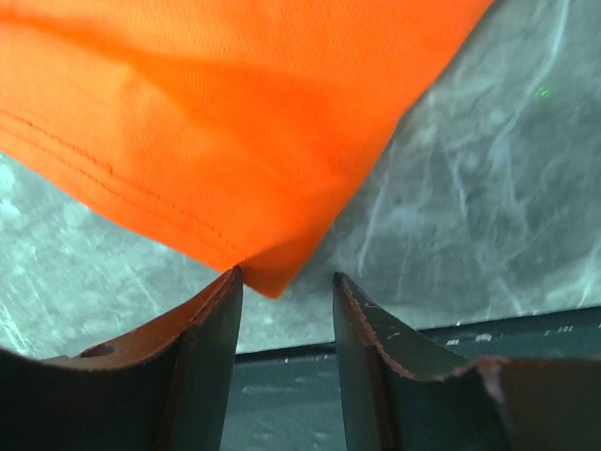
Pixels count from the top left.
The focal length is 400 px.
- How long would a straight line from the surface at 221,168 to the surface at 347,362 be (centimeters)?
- 7.5 centimeters
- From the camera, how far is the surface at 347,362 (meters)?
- 0.102 meters
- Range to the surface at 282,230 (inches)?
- 5.6 inches
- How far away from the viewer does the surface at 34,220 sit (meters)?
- 0.180 meters
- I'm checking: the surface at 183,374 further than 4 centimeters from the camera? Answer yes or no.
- yes
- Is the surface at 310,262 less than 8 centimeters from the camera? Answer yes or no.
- no
